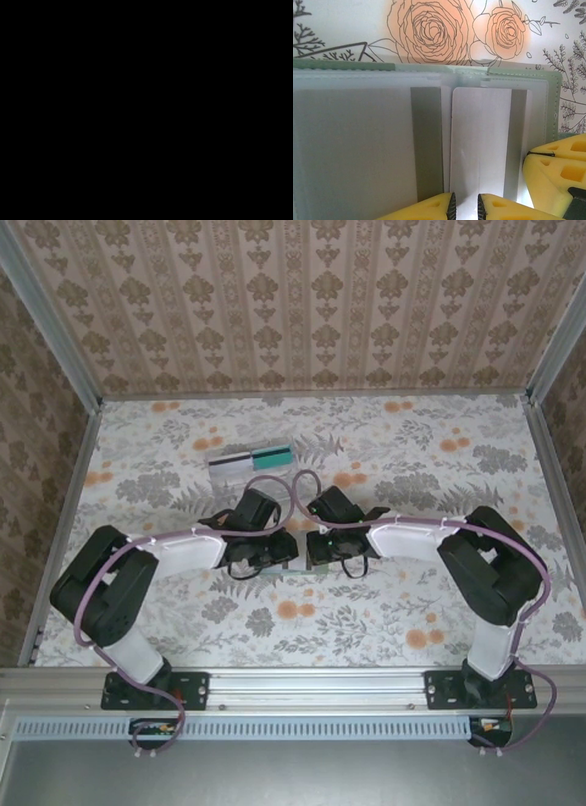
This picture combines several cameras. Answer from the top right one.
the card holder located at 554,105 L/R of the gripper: Right
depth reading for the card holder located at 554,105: 13.6 cm
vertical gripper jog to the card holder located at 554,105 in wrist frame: 2.5 cm up
